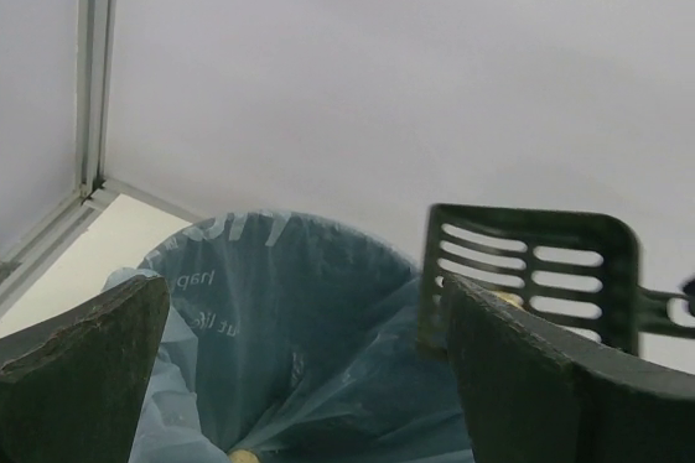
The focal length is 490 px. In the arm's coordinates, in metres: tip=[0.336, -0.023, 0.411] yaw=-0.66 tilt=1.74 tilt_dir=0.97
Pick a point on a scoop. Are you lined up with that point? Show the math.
Scoop: pixel (534, 266)
Going straight down, the gripper lands at: (213, 447)
Offset right in the image: about 0.159 m
Offset up in the image: about 0.100 m
Image right, in the arm's axes = (cos(yaw), sin(yaw)) = (cos(-0.66), sin(-0.66)) = (0.790, -0.613)
Image up, in the arm's axes = (-sin(yaw), cos(yaw)) = (0.613, 0.790)
Move = offset right * image right + offset up * image up = 0.159 * (0.790, -0.613) + 0.100 * (0.613, 0.790) = (0.187, -0.018) m
Target = tip + move = (0.336, -0.023) + (0.187, -0.018) = (0.523, -0.041) m
Length of the move = sqrt(0.187^2 + (-0.018)^2) = 0.188 m
Lined up (within 0.02 m)? 0.188 >= 0.02, so no
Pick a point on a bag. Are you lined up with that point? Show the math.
Bag: pixel (311, 347)
Going straight down, the gripper lands at: (213, 447)
Offset right in the image: about 0.092 m
Offset up in the image: about 0.157 m
Image right, in the arm's axes = (cos(yaw), sin(yaw)) = (cos(-0.66), sin(-0.66)) = (0.790, -0.613)
Image up, in the arm's axes = (-sin(yaw), cos(yaw)) = (0.613, 0.790)
Move = offset right * image right + offset up * image up = 0.092 * (0.790, -0.613) + 0.157 * (0.613, 0.790) = (0.169, 0.068) m
Target = tip + move = (0.336, -0.023) + (0.169, 0.068) = (0.505, 0.045) m
Length of the move = sqrt(0.169^2 + 0.068^2) = 0.182 m
Lined up (within 0.02 m)? 0.182 >= 0.02, so no
